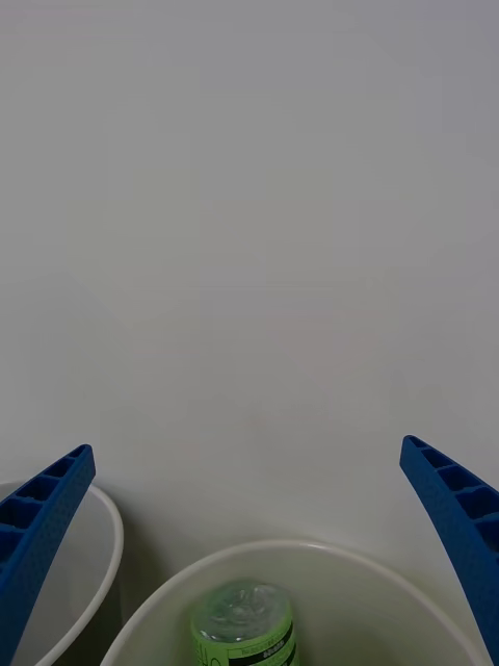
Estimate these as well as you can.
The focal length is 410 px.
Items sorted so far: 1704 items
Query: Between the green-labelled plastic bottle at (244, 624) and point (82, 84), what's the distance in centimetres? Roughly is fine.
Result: about 38 cm
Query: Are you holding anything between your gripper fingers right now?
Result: No, there is nothing gripped between my fingers.
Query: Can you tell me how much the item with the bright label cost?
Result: I can't tell its price from a photo.
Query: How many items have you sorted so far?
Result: 1704 items
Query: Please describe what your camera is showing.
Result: Between my two blue gripper fingers I see a plain pale surface and, below it, two whitish round containers, one of them holding a cylindrical item with a bright green label.
